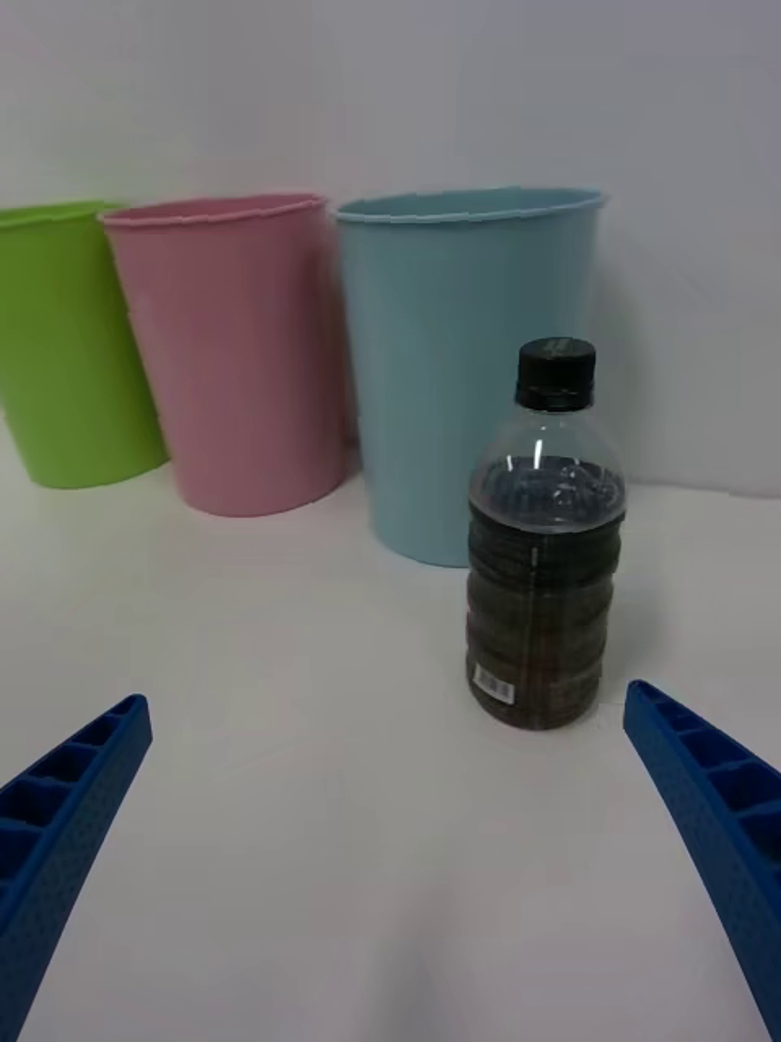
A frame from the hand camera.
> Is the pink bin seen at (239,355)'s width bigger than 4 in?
yes
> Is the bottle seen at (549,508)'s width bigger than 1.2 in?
yes
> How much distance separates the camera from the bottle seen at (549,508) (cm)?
25.6 cm
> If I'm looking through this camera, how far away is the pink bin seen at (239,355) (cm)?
44.9 cm
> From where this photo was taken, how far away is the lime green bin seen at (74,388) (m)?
0.532 m
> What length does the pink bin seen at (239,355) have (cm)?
26.7 cm
